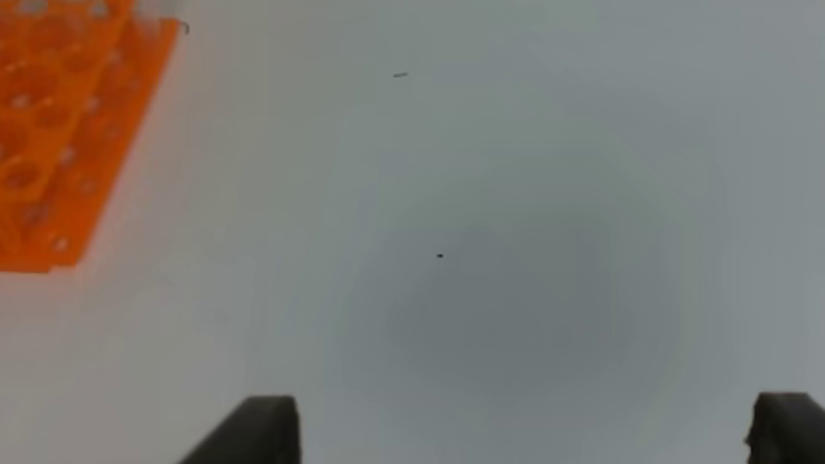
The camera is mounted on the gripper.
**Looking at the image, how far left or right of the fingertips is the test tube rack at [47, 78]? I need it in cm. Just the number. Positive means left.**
18.5

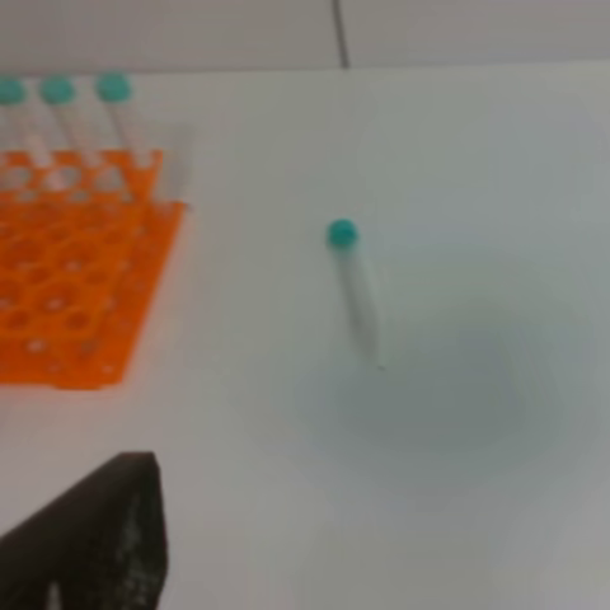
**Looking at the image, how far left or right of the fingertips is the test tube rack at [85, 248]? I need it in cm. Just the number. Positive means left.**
18.8

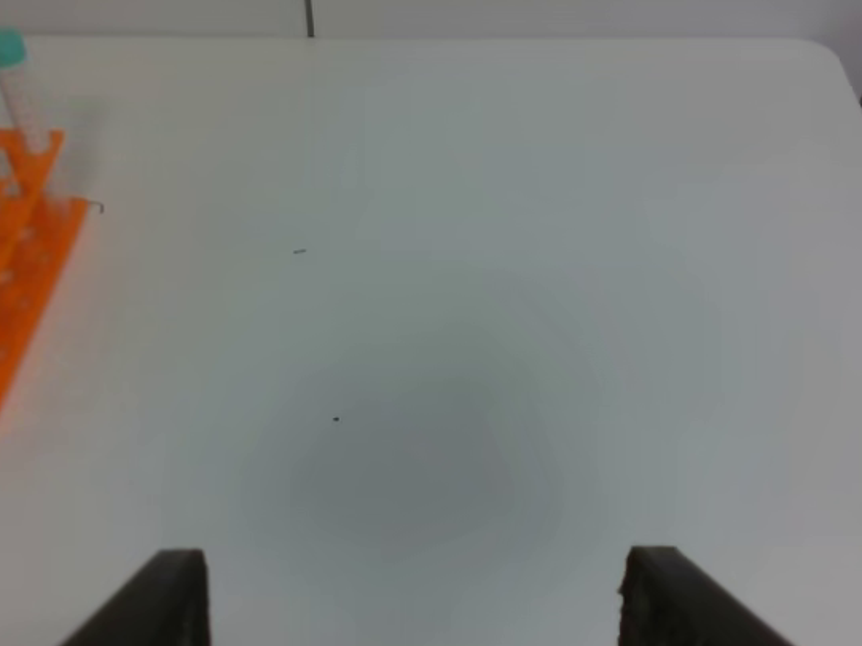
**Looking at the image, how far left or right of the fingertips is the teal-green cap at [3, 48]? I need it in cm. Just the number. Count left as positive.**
17.4

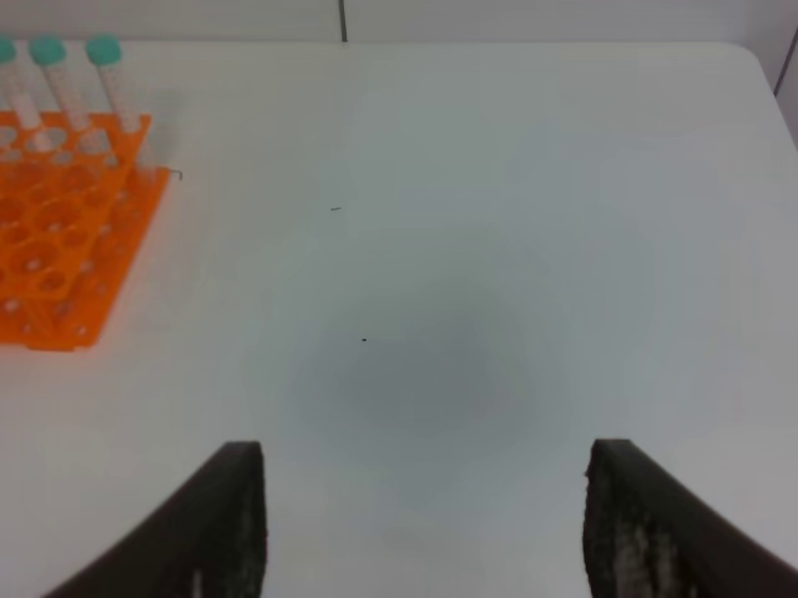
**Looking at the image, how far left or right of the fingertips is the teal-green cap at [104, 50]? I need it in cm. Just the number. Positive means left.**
17.4

